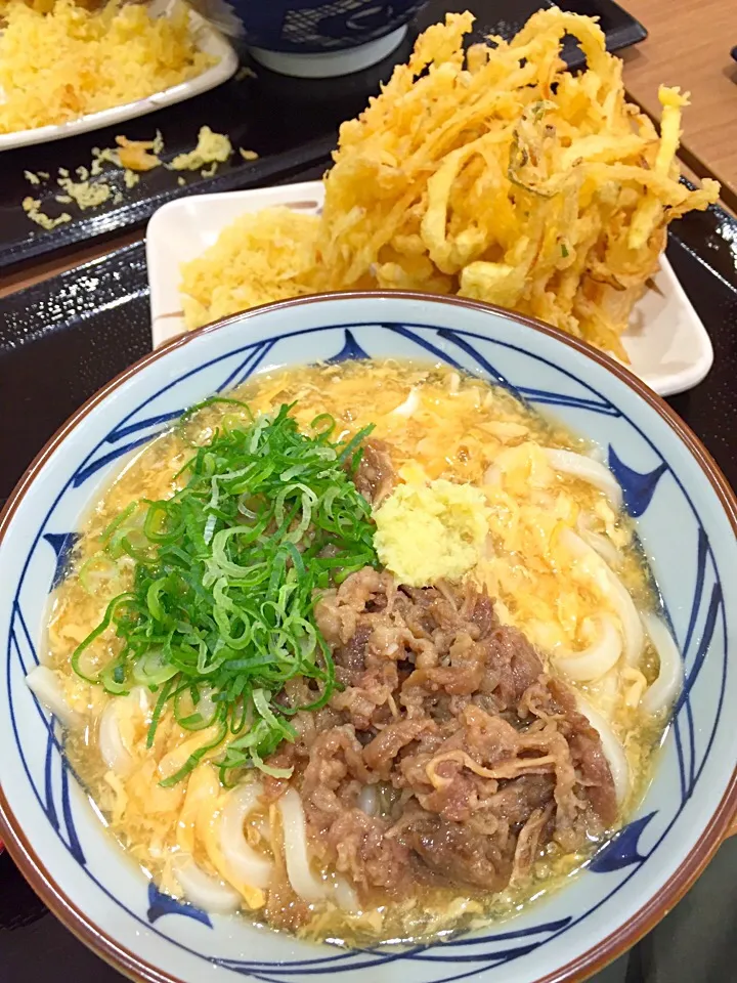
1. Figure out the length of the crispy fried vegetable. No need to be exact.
7 inches
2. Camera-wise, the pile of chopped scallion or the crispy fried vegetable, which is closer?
the pile of chopped scallion
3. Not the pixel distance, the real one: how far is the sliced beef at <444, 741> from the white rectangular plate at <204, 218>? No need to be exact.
10 inches
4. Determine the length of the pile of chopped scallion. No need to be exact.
4 inches
